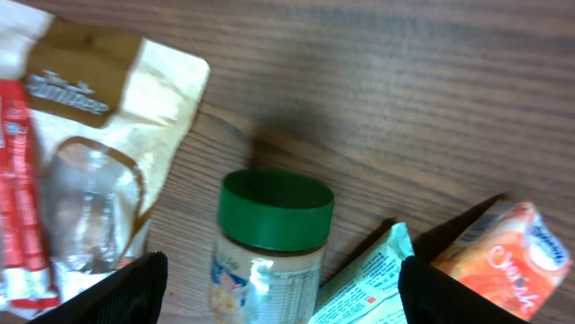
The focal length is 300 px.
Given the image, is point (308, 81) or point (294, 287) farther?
point (308, 81)

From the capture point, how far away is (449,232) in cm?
20.4

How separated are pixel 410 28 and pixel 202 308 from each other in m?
0.252

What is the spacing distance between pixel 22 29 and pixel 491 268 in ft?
1.066

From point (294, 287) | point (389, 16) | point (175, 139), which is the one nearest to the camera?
point (294, 287)

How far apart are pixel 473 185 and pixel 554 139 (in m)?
0.054

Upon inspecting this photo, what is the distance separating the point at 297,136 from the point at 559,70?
16.1 centimetres

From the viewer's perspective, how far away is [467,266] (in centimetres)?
16.4

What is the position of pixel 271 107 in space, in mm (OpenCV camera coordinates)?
(-11, -36, 196)

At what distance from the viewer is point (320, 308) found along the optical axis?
20.2 centimetres

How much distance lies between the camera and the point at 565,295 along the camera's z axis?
0.206 meters

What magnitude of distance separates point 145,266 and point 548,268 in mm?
213

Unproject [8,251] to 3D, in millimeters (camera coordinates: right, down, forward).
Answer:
(-189, 60, 197)

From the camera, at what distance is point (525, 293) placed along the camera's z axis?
0.553ft

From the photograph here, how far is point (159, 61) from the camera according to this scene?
0.622ft

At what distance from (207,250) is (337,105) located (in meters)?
0.143

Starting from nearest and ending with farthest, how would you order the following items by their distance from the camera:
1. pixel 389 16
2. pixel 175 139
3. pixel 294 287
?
1. pixel 294 287
2. pixel 389 16
3. pixel 175 139

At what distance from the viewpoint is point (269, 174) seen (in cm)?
18.8

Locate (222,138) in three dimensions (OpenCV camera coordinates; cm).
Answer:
(-4.5, -1.6, 20.4)

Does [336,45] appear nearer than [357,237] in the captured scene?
Yes

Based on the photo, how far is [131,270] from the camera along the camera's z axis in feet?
0.253

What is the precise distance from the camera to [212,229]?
22.0 centimetres

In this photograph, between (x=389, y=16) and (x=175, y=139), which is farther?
(x=175, y=139)
